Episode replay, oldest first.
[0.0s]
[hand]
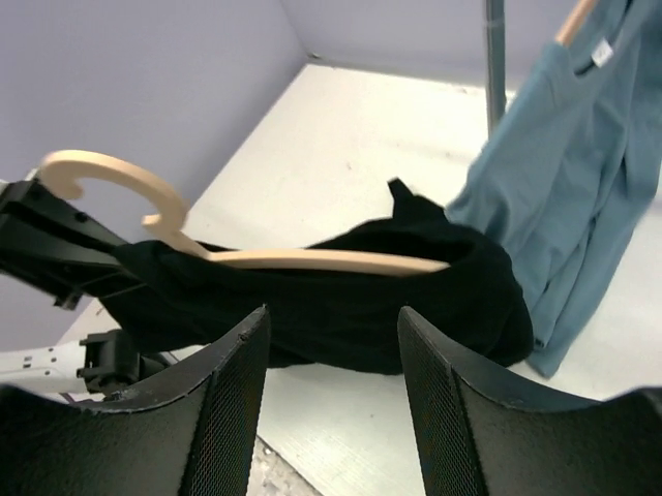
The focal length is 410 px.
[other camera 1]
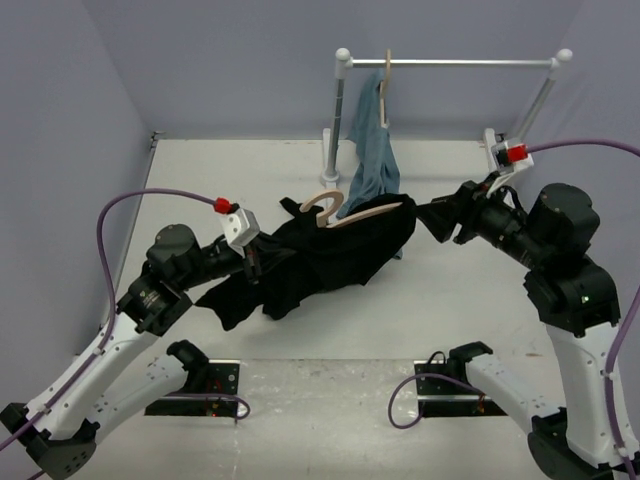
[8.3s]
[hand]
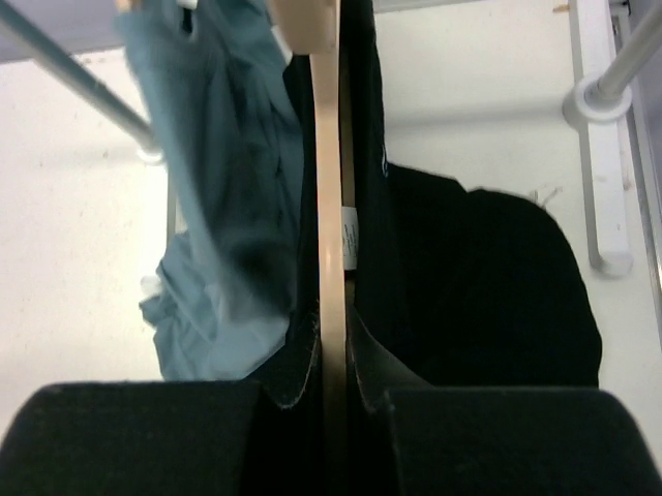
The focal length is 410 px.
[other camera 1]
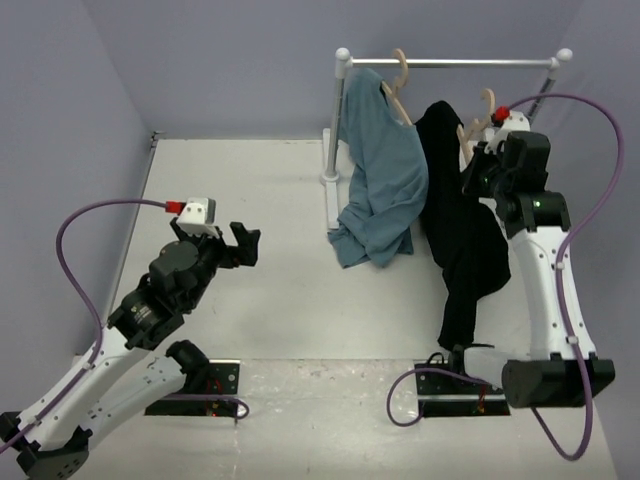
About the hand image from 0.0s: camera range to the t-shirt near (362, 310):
27.4 cm
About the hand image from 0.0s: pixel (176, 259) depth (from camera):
28.5 cm
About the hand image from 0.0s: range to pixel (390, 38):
81.7 cm
